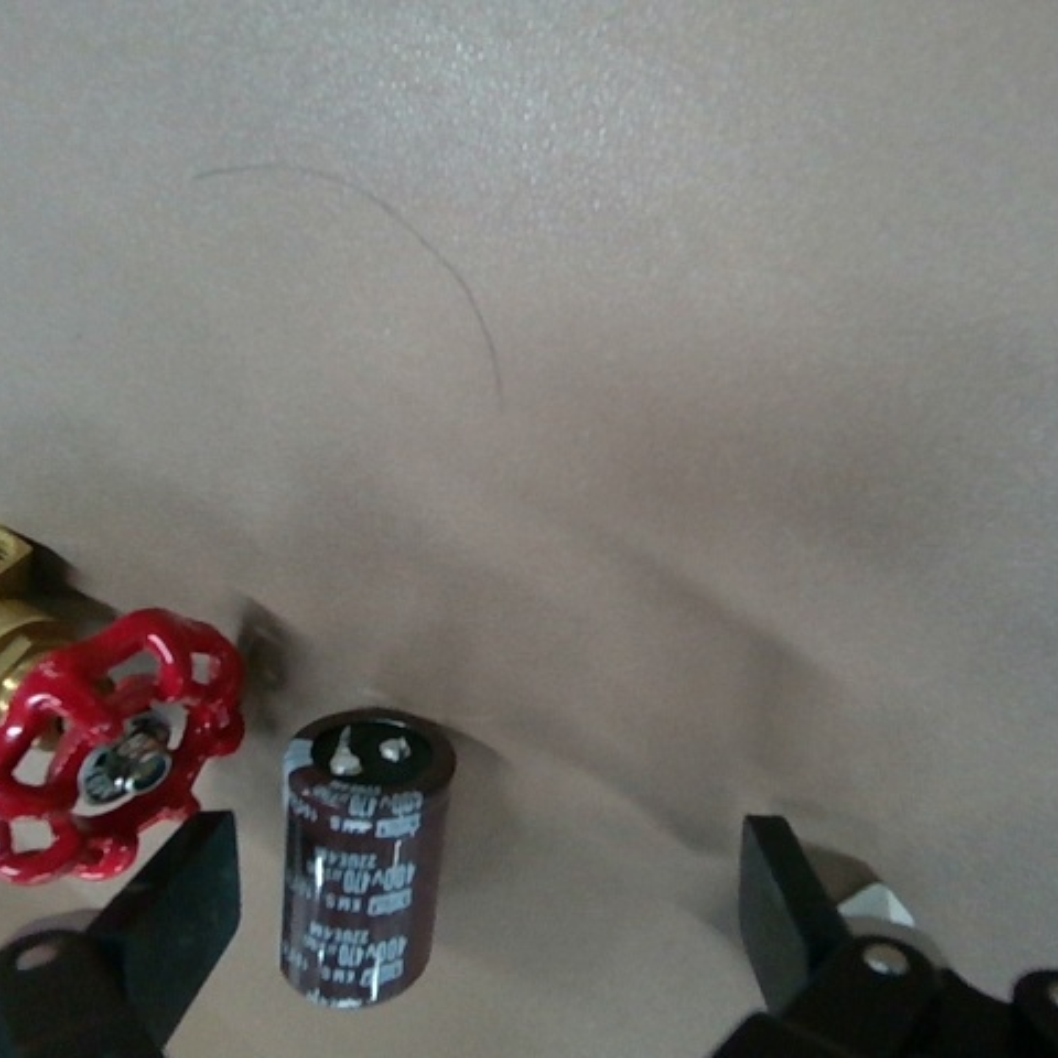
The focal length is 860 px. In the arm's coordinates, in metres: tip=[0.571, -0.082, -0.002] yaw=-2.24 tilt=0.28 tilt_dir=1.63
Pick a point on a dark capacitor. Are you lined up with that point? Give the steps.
Dark capacitor: at (366, 882)
Spot straight below the gripper: (496, 844)
Offset right in the image ~ -0.015 m
Offset up in the image ~ 0.010 m, after correcting for the viewing angle (in raw pixels, the point is below the landing spot)
Image right, in the arm's axes = (cos(yaw), sin(yaw)) = (cos(-2.24), sin(-2.24)) = (-0.620, -0.784)
Image up, in the arm's axes = (-sin(yaw), cos(yaw)) = (0.784, -0.620)
Move = offset right * image right + offset up * image up = -0.015 * (-0.620, -0.784) + 0.010 * (0.784, -0.620) = (0.017, 0.006) m
Target = tip + move = (0.571, -0.082) + (0.017, 0.006) = (0.588, -0.076) m
Length of the move = sqrt(0.017**2 + 0.006**2) = 0.018 m
Lined up (within 0.02 m)? 0.018 < 0.02, so yes
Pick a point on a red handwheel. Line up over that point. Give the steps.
Red handwheel: at (95, 737)
Spot straight below the gripper: (496, 844)
Offset right in the image ~ -0.052 m
Offset up in the image ~ 0.040 m
Image right, in the arm's axes = (cos(yaw), sin(yaw)) = (cos(-2.24), sin(-2.24)) = (-0.620, -0.784)
Image up, in the arm's axes = (-sin(yaw), cos(yaw)) = (0.784, -0.620)
Move = offset right * image right + offset up * image up = -0.052 * (-0.620, -0.784) + 0.040 * (0.784, -0.620) = (0.064, 0.016) m
Target = tip + move = (0.571, -0.082) + (0.064, 0.016) = (0.635, -0.066) m
Length of the move = sqrt(0.064**2 + 0.016**2) = 0.066 m
Lined up already (within 0.02 m)? 0.066 >= 0.02, so no
